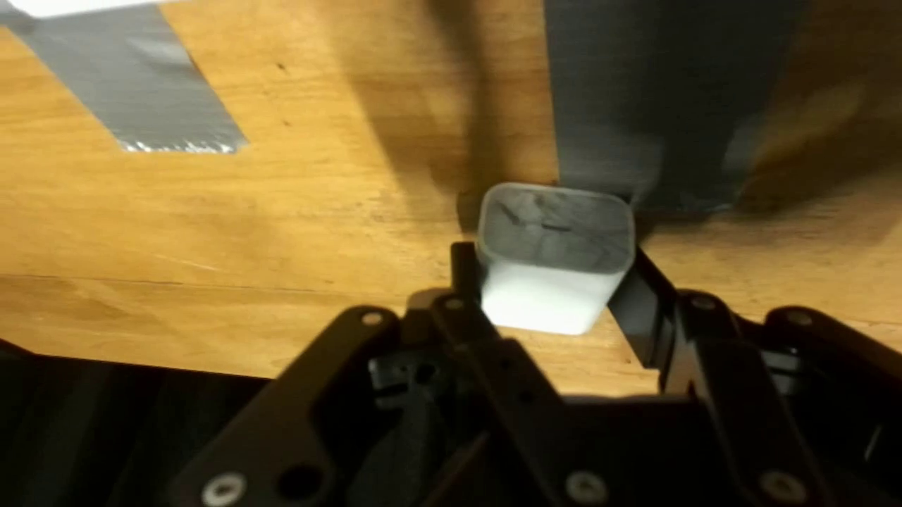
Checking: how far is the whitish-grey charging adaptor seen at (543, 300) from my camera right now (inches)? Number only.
5.9

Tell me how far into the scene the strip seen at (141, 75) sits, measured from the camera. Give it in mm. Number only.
140

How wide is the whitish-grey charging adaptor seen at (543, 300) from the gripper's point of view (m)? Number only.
0.041

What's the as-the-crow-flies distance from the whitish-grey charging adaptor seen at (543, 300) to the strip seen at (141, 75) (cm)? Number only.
12.7

